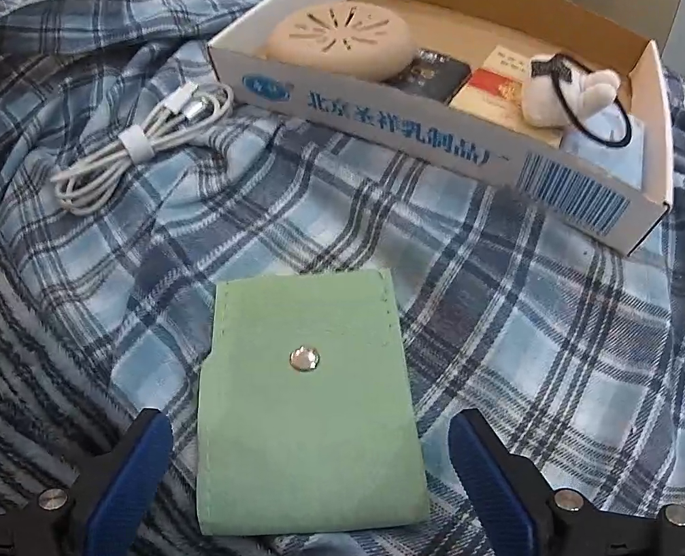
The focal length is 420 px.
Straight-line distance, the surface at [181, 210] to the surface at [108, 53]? Straight line: 174 mm.
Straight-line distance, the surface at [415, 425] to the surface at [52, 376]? Straight line: 122 mm.
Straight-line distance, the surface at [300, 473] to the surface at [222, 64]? Straight line: 204 mm.
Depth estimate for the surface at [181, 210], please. Estimated at 179 mm.
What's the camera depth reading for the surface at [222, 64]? It's roughly 202 mm from the lens.
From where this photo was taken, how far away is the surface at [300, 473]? Somewhere near 115 mm.
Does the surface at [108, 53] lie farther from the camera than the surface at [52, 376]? Yes
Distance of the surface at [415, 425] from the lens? 125 mm from the camera.
